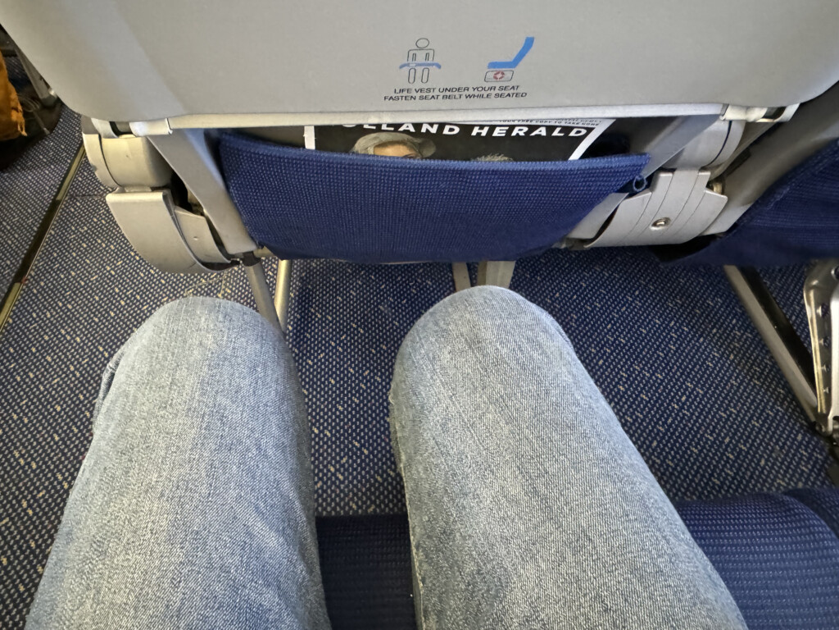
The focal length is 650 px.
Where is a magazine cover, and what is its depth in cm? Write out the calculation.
Pixel: (464, 139)
Opposite edges: (306, 141), (613, 120)
Apparent size = √((613 − 306)² + (141 − 120)²) = 308 px
Actual size ≈ 21.0 cm
Depth = focal length × actual size ÷ apparent size = 650 × 21.0 ÷ 308 = 44.3 cm
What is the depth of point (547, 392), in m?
0.42
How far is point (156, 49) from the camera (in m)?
0.32
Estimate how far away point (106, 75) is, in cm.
32.4
